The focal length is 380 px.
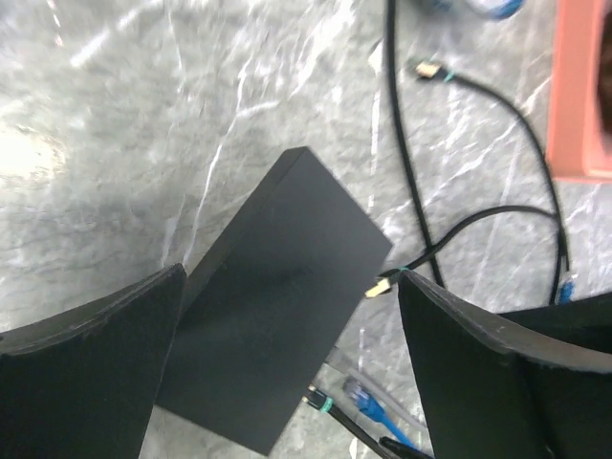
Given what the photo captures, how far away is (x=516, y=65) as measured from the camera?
0.380 m

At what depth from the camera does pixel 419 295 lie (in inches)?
4.79

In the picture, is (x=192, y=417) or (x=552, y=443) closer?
(x=552, y=443)

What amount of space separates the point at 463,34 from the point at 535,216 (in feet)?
0.732

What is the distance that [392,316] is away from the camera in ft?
1.004

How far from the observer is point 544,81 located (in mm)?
413

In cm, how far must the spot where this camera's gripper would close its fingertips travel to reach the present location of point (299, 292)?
7.6

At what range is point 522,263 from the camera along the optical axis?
42.0cm

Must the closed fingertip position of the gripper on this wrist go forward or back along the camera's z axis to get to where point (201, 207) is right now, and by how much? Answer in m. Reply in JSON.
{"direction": "forward", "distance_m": 0.061}

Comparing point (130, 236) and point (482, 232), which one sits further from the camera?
point (482, 232)

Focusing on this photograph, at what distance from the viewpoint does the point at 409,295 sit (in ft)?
0.436

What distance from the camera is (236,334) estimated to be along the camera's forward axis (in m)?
0.202

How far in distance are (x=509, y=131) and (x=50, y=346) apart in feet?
1.385

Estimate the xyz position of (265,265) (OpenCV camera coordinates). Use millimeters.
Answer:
(-22, 19, 208)

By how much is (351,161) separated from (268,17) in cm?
10.6

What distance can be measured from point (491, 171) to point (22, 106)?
37.2 cm

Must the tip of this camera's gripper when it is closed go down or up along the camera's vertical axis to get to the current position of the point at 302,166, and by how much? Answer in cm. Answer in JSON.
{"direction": "up", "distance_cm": 5.5}

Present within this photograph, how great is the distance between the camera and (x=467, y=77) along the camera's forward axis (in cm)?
33.4

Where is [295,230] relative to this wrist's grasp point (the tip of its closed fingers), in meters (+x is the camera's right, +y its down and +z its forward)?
(0.000, -0.018, 0.068)

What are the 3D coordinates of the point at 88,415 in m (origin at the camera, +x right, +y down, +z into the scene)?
(-0.050, 0.042, 0.085)

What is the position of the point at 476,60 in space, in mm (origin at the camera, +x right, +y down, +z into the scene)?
(158, -158, 341)

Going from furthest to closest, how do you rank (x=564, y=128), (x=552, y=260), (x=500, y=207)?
(x=552, y=260)
(x=564, y=128)
(x=500, y=207)

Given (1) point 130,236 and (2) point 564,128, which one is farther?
(2) point 564,128

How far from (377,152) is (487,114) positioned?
5.99 inches

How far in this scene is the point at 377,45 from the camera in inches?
10.73

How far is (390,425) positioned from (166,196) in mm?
245

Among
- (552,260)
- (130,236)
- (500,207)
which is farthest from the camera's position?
(552,260)
